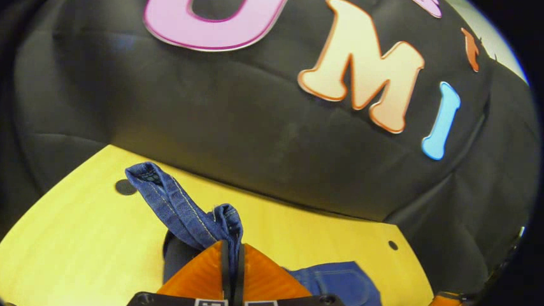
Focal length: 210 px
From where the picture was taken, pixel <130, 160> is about 16.8 inches away.
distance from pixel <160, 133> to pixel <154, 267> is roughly 13.0 inches
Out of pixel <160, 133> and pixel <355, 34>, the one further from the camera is pixel <160, 133>.
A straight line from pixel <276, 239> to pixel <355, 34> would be 20.5 inches long.
